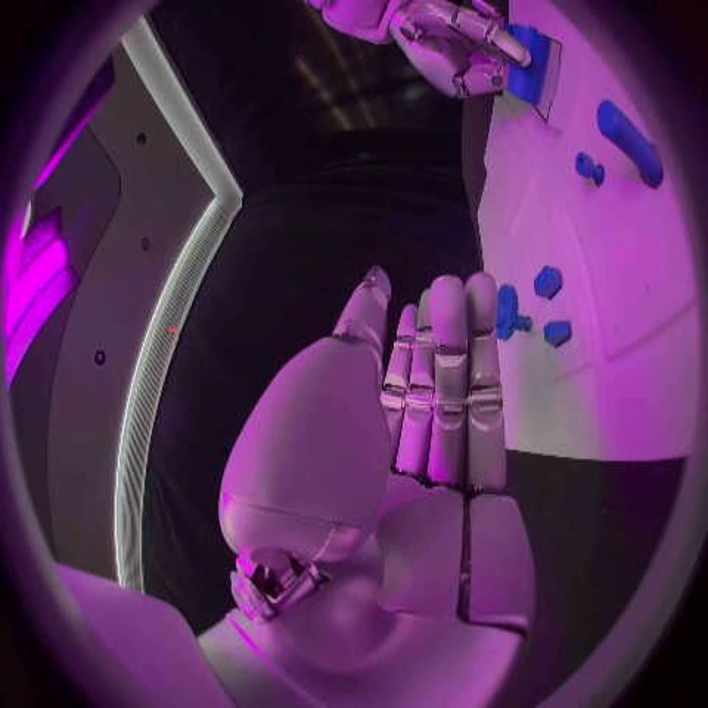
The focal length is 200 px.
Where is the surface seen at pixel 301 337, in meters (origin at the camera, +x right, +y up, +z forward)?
(-0.229, 0.057, 0.823)

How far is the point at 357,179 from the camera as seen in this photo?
1.015 metres

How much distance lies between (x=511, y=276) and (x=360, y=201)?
0.949 metres

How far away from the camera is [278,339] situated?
85.6 centimetres

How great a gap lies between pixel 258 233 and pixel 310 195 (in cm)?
39.8

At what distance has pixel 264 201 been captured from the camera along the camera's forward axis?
1.268m

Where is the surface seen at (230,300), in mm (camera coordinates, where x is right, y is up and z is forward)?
(-756, 260, 1053)

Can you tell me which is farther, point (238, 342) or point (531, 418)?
point (238, 342)

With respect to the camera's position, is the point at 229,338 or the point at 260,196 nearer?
the point at 229,338

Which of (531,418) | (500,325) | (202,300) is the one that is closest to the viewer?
(531,418)

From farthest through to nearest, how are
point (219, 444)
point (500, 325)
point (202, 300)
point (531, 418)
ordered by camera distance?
point (202, 300), point (219, 444), point (500, 325), point (531, 418)

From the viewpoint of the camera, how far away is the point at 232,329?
97.9 centimetres

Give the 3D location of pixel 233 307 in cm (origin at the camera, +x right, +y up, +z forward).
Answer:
(-71.0, 21.6, 102.4)

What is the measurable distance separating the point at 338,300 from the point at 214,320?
0.844 m

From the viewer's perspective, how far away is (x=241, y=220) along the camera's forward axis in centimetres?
131.1

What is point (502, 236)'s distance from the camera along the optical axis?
23.2cm

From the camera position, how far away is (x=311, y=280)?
88.7 centimetres

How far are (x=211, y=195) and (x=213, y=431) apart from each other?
1.607m

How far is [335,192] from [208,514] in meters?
1.585

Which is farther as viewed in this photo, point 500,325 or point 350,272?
point 350,272

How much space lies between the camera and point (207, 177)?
3.953 ft

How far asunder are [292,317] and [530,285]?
2.789ft

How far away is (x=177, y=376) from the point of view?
3.461 feet
